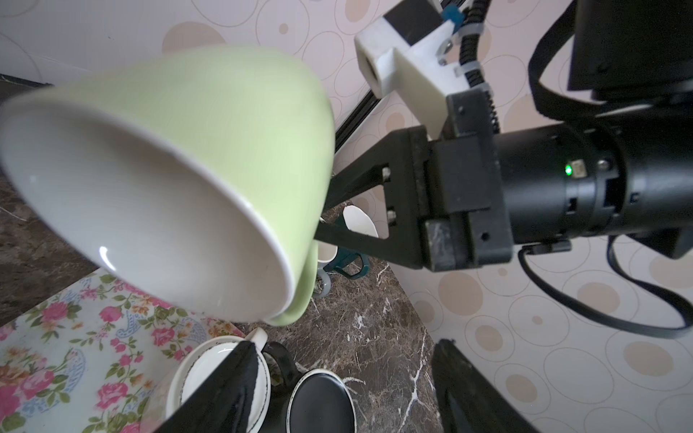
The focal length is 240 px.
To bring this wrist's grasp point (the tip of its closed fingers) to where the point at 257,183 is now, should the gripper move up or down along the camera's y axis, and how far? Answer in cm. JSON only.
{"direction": "up", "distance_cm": 5.8}

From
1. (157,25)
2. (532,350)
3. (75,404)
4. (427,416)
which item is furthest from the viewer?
(532,350)

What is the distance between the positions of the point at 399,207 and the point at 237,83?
8.2cm

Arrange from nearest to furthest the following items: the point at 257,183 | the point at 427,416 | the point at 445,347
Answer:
the point at 257,183
the point at 445,347
the point at 427,416

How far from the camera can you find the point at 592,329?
479 mm

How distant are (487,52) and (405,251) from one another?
643 millimetres

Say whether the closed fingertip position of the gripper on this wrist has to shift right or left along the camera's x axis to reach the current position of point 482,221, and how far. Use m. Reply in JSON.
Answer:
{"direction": "right", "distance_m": 0.052}

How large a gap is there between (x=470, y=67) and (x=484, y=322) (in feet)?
1.999

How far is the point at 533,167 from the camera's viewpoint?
107 millimetres

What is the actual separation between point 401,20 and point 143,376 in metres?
0.344

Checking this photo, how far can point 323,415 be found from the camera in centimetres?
22.5

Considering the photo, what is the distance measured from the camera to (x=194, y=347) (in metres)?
0.266

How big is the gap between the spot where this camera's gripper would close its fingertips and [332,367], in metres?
0.319

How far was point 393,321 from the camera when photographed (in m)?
0.528

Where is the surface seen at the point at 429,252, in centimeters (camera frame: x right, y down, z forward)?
(3.5, 1.4, 9.9)

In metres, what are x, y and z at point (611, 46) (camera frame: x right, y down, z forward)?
(0.111, -0.066, 0.100)

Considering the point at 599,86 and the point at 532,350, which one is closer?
the point at 599,86

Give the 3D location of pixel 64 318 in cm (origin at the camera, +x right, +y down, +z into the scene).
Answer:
(-24.9, 8.5, 21.6)

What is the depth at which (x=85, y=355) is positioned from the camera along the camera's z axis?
211mm

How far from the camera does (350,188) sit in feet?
0.469

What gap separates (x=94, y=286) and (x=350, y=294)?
366 mm

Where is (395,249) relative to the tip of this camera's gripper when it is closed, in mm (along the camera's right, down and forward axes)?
(26, -36, 23)

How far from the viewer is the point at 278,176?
66mm

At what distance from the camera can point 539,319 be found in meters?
0.527

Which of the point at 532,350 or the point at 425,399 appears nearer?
the point at 425,399

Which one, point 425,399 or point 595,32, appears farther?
point 425,399

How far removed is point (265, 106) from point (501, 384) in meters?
0.760
